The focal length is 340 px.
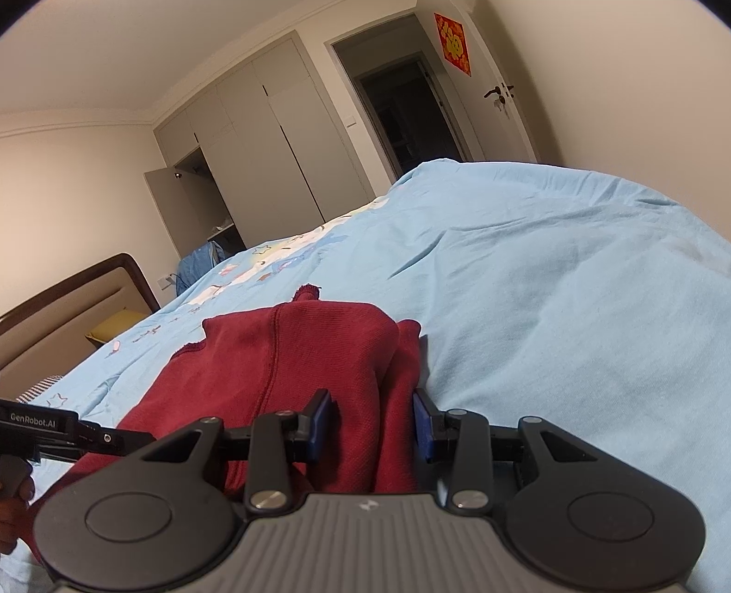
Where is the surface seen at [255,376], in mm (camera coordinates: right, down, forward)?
(-55, 40, 163)

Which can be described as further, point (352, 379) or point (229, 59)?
point (229, 59)

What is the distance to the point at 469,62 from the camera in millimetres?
1911

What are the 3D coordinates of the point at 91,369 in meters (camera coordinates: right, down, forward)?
(-0.952, 0.234, 0.886)

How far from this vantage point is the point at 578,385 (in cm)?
11.5

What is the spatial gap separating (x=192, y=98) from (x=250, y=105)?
0.73 meters

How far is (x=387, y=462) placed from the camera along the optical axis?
110 mm

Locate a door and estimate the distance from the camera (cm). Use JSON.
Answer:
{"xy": [501, 104], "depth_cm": 184.5}

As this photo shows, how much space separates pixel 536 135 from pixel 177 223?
3338 mm

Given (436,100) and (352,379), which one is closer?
(352,379)

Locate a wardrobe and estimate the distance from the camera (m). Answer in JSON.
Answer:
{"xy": [256, 150], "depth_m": 2.867}

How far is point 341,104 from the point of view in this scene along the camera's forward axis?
104.30 inches

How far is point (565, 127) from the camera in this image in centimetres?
180.0

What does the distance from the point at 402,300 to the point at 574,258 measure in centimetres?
14.1

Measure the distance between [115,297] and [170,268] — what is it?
0.92 m

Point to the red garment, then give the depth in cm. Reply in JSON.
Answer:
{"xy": [293, 363], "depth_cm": 15.7}

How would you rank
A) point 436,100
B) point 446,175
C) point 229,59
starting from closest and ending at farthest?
point 446,175
point 229,59
point 436,100

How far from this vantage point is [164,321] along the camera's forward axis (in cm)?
117.0

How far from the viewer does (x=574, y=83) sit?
142.0cm

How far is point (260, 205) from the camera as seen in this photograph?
304.3 cm
